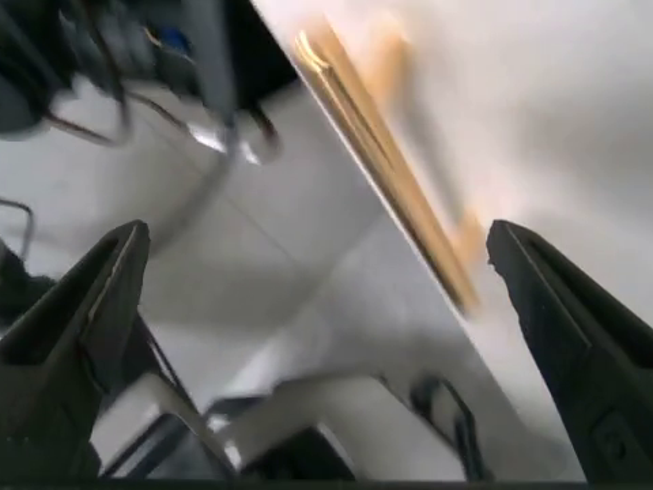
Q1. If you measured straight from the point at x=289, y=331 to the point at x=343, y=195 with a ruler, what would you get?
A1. 0.314 m.

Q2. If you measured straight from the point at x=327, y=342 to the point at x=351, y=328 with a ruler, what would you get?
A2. 0.059 m.

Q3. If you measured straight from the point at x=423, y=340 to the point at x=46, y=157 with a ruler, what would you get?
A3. 0.651 m.

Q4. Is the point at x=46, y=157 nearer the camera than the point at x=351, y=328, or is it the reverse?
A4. The point at x=46, y=157.

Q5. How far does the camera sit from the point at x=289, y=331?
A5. 0.952 m.

